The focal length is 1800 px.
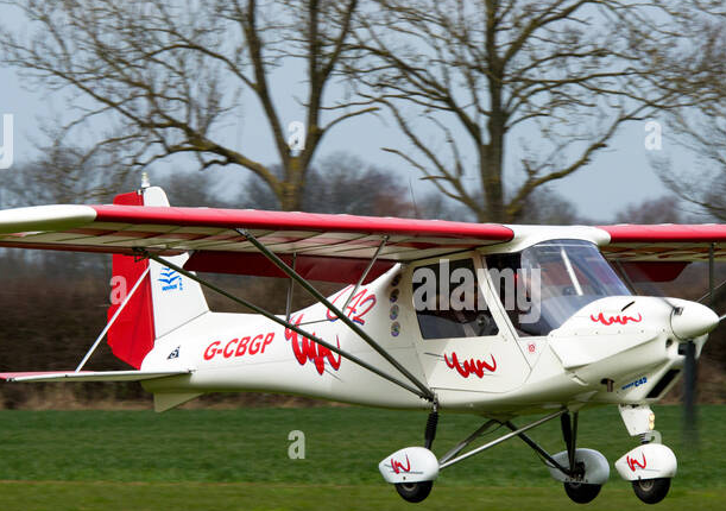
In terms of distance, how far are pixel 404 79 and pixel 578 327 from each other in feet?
91.4

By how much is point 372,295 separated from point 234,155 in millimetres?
25449

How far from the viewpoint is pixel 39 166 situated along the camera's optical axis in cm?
4135

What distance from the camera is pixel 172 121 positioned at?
137ft

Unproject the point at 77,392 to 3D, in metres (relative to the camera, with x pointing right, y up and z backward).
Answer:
(-6.46, -3.12, -41.23)

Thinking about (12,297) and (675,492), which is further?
(12,297)

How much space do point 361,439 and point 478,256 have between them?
14.1 meters

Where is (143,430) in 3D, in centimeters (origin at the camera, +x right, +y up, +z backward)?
(-393, -314, -3241)

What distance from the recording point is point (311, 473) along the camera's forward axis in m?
23.1

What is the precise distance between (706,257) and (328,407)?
987 inches

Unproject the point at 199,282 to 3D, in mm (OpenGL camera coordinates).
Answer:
(-1561, -258, -17329)

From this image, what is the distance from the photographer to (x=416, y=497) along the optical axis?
17452mm

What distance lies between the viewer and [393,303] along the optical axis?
56.3 feet

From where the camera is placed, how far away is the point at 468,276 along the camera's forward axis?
16.5m

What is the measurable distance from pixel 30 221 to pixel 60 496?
738 centimetres

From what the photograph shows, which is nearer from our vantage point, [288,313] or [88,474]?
[288,313]

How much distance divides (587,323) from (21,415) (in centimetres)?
2406

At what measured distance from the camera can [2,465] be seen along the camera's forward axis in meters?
24.7

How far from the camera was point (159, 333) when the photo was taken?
19722 mm

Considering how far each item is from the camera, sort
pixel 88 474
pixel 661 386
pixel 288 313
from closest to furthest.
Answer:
pixel 661 386, pixel 288 313, pixel 88 474

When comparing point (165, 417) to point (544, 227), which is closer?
point (544, 227)

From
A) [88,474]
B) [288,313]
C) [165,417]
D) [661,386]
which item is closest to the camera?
[661,386]

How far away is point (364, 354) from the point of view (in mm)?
17383
